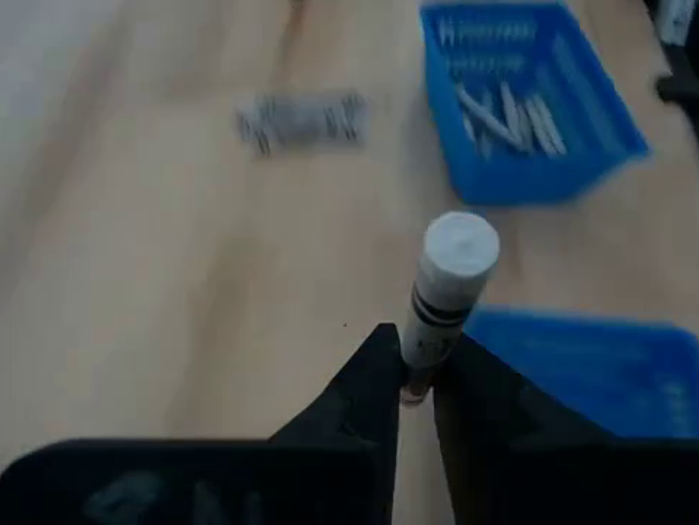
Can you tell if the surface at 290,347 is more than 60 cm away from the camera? no
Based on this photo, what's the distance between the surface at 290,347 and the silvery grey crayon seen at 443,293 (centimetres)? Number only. 20.4
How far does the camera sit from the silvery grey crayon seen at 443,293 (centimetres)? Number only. 6.4
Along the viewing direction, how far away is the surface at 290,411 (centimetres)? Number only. 24.1
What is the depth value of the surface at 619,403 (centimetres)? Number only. 24.5
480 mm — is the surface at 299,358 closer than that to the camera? yes
